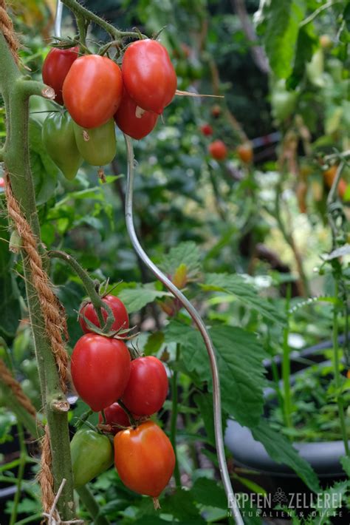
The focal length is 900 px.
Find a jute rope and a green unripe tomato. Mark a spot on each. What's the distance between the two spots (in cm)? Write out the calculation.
Jute rope: pixel (40, 286), depth ≈ 70.5 cm
Green unripe tomato: pixel (62, 143), depth ≈ 71.8 cm
Difference across the image ≈ 11.4 cm
Depth difference = 71.8 − 70.5 = 1.3 cm
Straight-line distance = √(difference across the image² + depth difference²) = √(11.4² + 1.3²) = 11.5 cm
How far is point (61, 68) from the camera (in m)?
0.734
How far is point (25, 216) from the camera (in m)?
0.719
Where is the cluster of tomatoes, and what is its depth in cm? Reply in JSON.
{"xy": [119, 406], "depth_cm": 77.1}
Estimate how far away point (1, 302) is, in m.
0.905
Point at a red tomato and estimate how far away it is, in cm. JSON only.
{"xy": [100, 370], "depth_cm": 69.2}
